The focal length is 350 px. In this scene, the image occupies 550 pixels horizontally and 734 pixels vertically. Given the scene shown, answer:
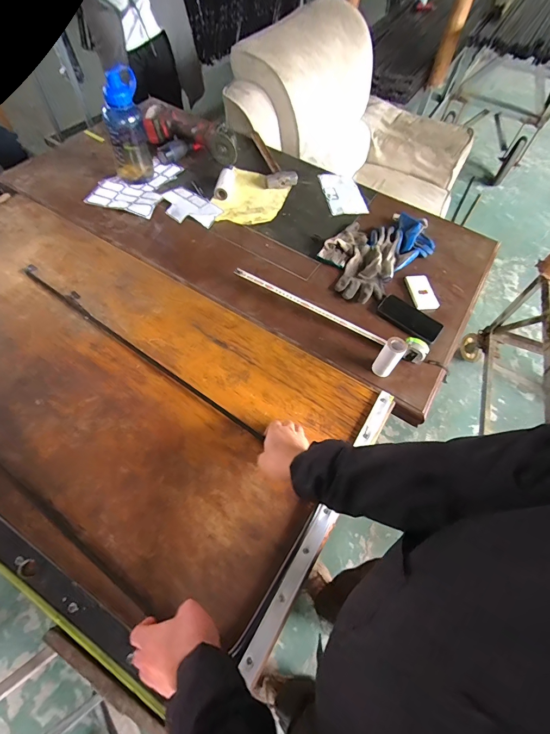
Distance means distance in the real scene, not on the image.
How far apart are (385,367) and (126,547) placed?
2.008 feet

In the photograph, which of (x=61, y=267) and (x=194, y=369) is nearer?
(x=194, y=369)

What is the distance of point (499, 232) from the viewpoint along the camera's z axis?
2308 millimetres

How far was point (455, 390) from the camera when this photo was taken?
166.5cm

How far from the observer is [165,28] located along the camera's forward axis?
1506 millimetres

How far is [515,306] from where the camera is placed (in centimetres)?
144.0

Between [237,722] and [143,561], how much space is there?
306 mm

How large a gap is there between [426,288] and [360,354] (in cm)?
27.5

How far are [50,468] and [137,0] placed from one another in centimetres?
181.3

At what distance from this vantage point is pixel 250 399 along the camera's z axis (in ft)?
2.446

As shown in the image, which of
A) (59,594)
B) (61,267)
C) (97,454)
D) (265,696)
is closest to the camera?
(59,594)

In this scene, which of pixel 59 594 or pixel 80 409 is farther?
pixel 80 409

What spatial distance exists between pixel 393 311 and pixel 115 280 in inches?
27.67

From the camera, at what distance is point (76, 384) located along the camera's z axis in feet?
2.437

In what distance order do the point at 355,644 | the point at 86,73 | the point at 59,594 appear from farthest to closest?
the point at 86,73 → the point at 59,594 → the point at 355,644

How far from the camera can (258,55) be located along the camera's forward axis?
1.227m

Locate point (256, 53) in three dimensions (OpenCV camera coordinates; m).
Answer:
(-0.063, -1.094, 1.225)

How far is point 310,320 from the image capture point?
2.798 ft

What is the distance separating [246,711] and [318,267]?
0.867m

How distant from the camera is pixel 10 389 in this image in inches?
28.77

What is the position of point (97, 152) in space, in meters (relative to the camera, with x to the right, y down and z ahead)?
(-0.585, -0.707, 1.158)

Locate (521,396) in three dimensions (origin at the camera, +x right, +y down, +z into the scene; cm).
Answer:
(113.3, 13.4, 161.5)

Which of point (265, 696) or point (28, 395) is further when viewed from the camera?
point (265, 696)
